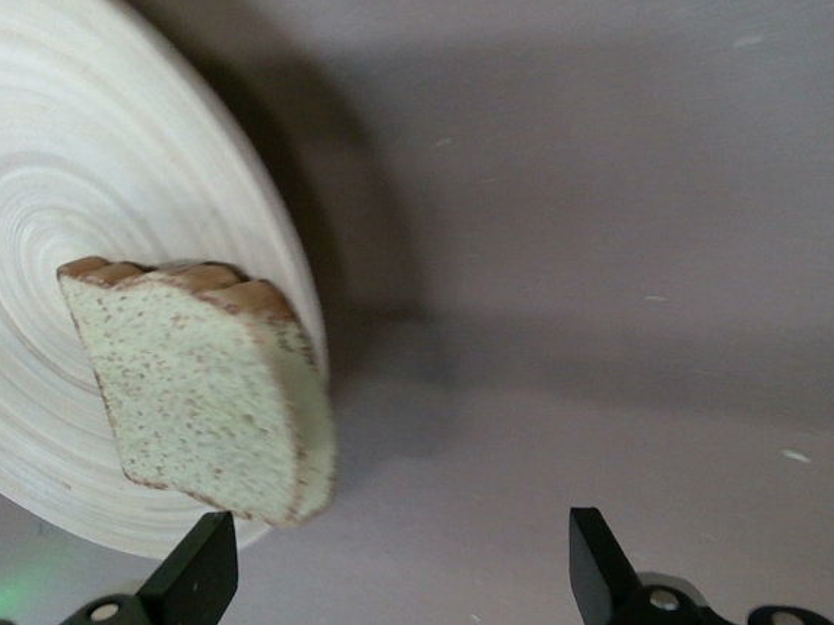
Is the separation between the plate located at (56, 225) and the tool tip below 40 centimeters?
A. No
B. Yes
B
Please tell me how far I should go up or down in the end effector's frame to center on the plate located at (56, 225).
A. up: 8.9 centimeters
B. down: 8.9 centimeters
A
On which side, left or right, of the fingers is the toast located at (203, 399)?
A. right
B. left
B
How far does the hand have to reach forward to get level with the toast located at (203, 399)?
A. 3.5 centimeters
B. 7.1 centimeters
B
